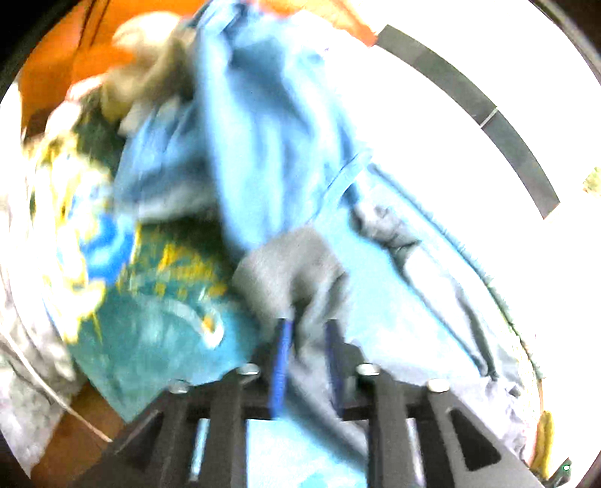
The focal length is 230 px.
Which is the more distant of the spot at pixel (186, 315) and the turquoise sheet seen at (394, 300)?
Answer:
The more distant is the turquoise sheet seen at (394, 300).
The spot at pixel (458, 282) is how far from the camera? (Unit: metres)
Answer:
Somewhere near 0.452 m.
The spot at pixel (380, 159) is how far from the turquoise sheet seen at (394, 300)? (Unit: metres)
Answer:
Just about 0.409 m.
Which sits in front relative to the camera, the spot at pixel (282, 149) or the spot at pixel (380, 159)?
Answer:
It looks like the spot at pixel (282, 149) is nearer.
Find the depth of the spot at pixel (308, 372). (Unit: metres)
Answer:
About 0.170 m from the camera.
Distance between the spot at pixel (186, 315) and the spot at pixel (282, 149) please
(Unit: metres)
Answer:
Looks like 0.141 m.
